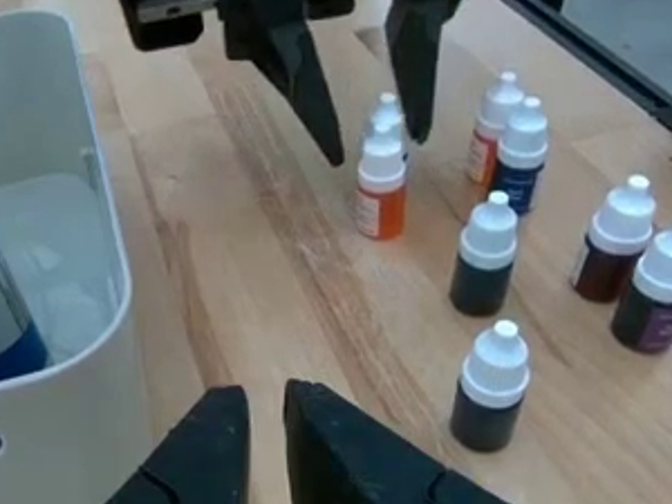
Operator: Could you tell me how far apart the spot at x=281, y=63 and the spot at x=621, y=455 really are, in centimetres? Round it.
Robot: 18 centimetres
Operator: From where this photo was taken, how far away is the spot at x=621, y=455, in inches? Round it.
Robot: 9 inches
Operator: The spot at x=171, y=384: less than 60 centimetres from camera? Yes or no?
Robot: Yes
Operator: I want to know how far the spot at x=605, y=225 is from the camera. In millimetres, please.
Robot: 264 millimetres
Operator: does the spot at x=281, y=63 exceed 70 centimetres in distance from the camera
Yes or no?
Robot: No
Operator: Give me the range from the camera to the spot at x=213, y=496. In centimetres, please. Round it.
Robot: 7 centimetres
